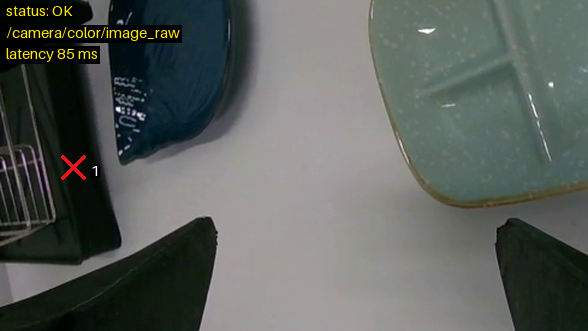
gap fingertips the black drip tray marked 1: 44.4 centimetres
